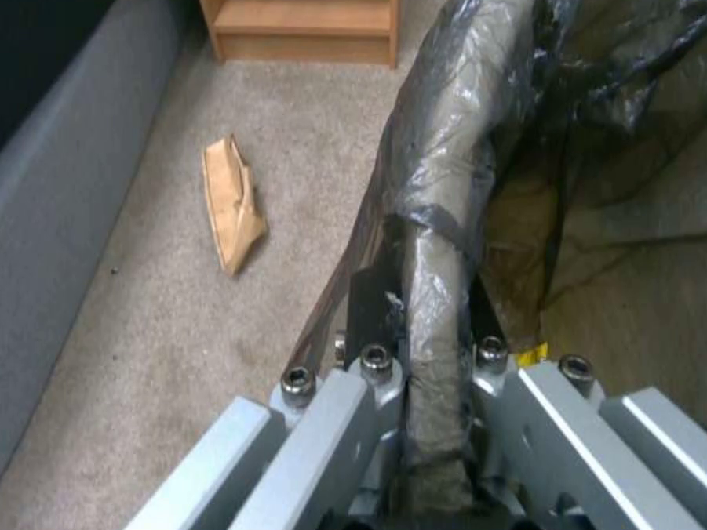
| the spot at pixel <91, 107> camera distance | 0.58 metres |
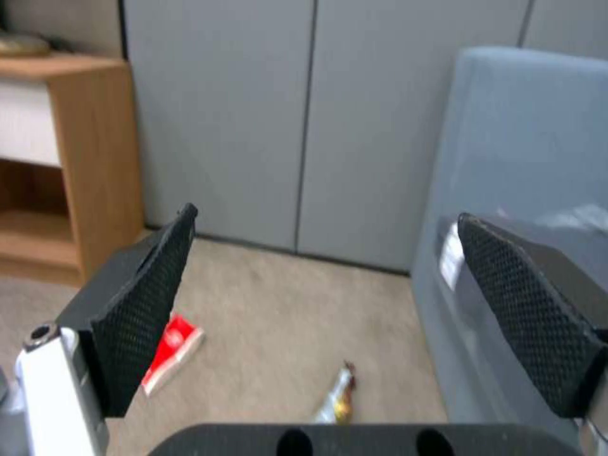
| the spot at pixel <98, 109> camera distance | 0.81 metres |
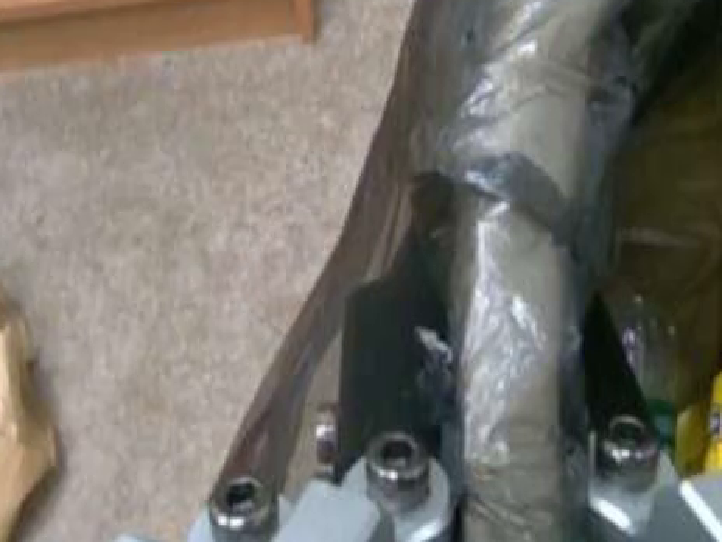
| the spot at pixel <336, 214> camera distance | 0.67 metres |
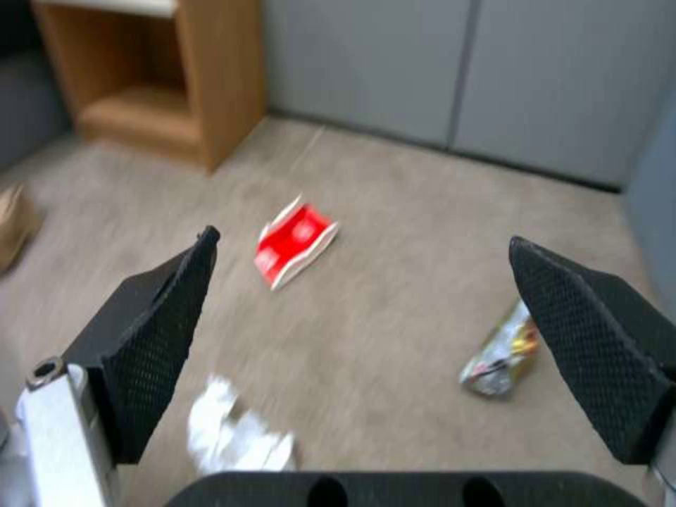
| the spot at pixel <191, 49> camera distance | 0.71 metres |
